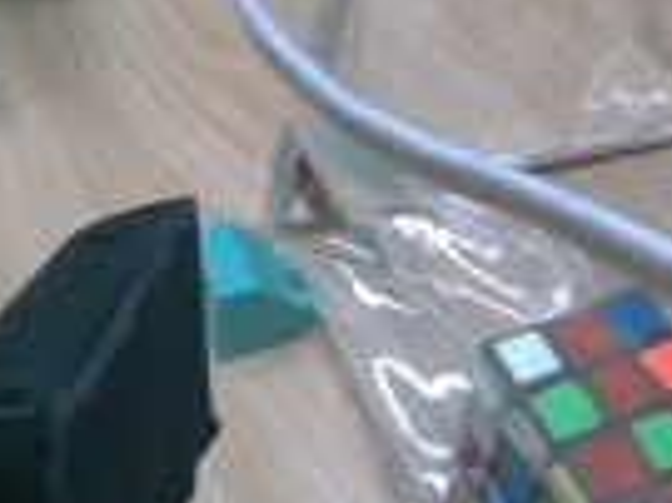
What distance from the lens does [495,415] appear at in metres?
0.29

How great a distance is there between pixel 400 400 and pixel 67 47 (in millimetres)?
218

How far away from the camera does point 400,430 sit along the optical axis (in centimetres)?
33.7

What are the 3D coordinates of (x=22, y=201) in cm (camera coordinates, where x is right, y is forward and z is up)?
(-10.9, 39.5, 1.8)

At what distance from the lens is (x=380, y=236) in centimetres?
39.0

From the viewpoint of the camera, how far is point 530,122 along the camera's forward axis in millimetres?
439

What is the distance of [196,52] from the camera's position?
463 millimetres

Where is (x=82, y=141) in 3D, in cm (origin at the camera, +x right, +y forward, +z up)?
(-9.4, 41.9, 4.2)

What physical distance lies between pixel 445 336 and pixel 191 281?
0.28 metres

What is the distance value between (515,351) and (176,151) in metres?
0.18

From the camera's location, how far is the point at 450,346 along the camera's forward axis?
361 mm

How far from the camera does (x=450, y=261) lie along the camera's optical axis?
15.21 inches

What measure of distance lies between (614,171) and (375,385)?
0.480 ft

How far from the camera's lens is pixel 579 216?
13.3 centimetres

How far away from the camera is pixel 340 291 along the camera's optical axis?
375 millimetres

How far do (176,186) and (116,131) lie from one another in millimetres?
39

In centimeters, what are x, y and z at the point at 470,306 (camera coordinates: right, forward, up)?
(4.7, 37.4, -1.9)
